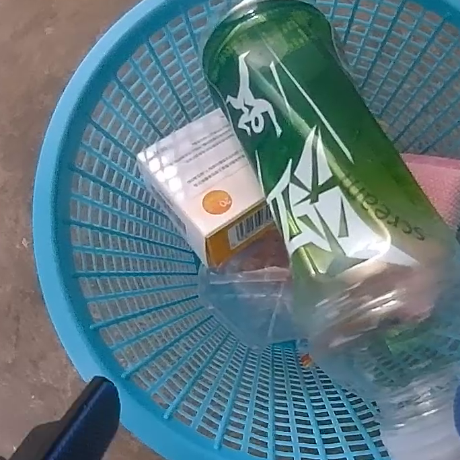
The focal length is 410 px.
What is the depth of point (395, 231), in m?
0.132
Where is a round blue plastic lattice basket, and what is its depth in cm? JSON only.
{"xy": [257, 422], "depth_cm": 19.6}
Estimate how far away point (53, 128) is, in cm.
15.6
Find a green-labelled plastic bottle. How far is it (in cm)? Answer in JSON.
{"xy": [380, 280], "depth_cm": 13.0}
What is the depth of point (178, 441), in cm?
15.2
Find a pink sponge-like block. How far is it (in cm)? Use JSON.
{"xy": [444, 179], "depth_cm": 24.2}
